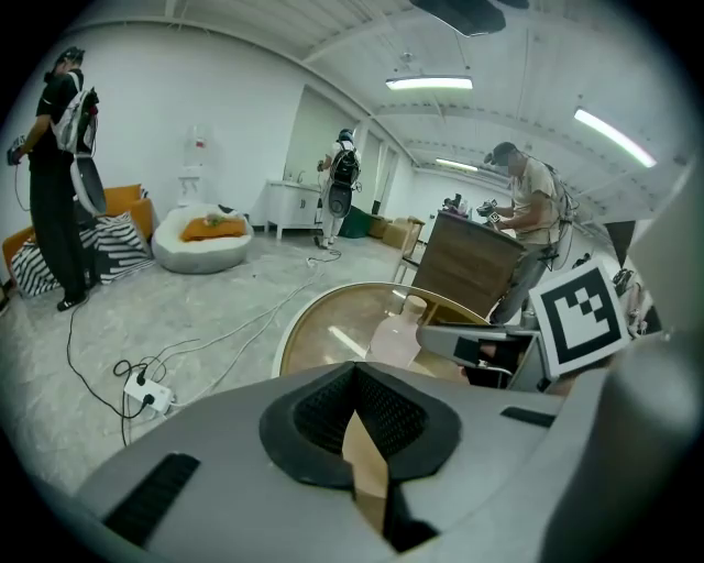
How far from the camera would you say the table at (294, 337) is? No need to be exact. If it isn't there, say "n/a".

0.3 m

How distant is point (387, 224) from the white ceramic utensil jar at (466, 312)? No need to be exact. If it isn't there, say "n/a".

n/a

